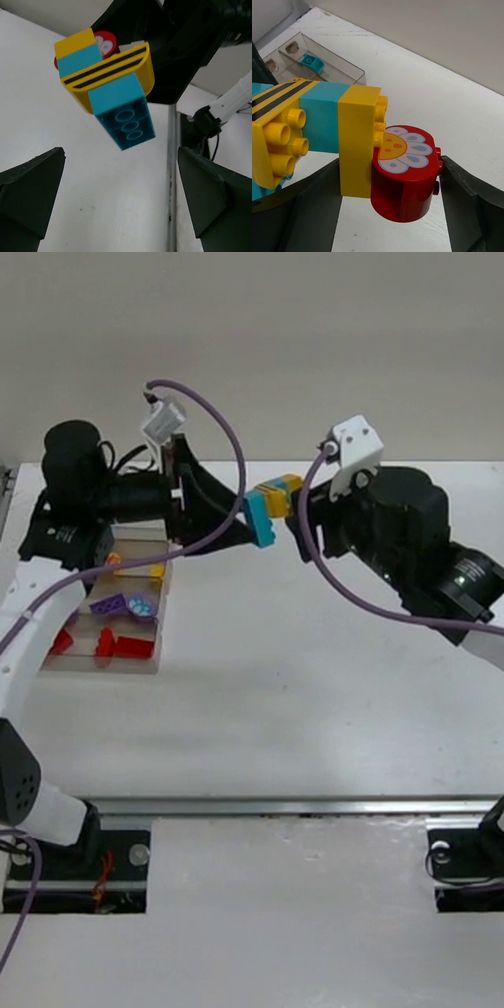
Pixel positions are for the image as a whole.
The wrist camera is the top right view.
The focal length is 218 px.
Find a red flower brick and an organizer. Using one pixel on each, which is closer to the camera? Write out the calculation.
Red flower brick: pixel (404, 175), depth ≈ 11.4 cm
Organizer: pixel (333, 59), depth ≈ 57.9 cm
Depths: 11.4 < 57.9
Closer to the camera: red flower brick
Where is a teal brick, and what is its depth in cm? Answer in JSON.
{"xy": [311, 62], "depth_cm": 56.1}
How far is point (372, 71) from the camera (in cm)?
60.7
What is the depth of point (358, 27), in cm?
68.3
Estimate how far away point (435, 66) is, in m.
0.62
